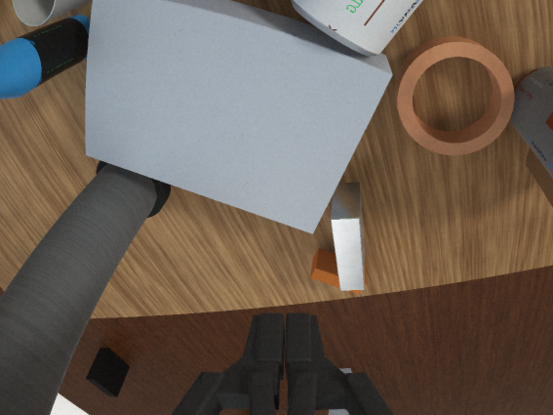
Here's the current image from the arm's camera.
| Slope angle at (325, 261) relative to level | 90 degrees |
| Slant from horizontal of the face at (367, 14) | 16 degrees |
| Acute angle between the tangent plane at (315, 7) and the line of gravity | 61 degrees |
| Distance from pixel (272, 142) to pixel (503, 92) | 0.191 metres |
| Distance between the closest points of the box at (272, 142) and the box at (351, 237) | 0.008 metres |
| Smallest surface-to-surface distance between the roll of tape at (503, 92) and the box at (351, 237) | 0.075 metres |
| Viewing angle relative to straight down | 39 degrees |
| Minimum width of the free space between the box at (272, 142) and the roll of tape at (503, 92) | 0.015 metres |
